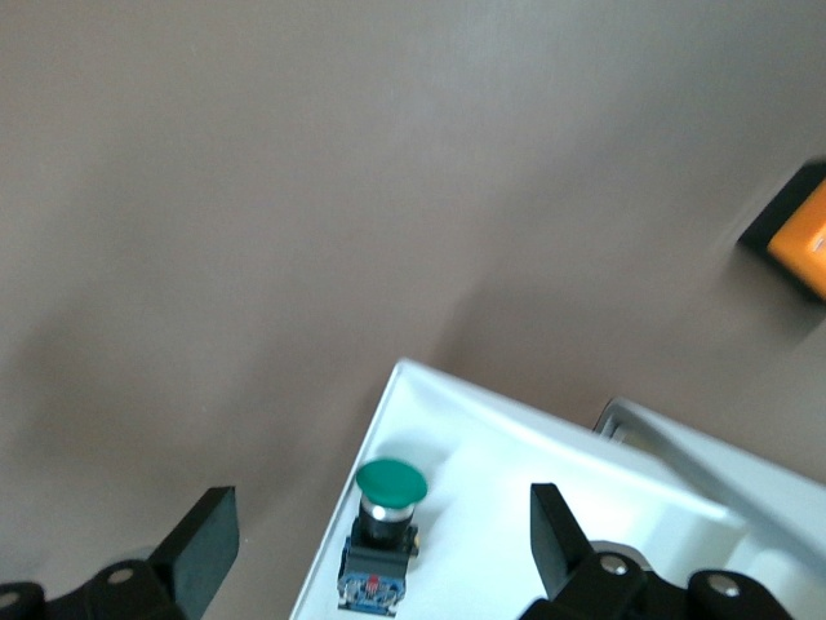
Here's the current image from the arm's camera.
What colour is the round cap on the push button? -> Green.
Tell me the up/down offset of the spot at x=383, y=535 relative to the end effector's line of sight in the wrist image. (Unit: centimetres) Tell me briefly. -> About 6.4cm down.
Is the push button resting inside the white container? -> Yes, it is.
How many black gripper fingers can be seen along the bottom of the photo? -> Two.
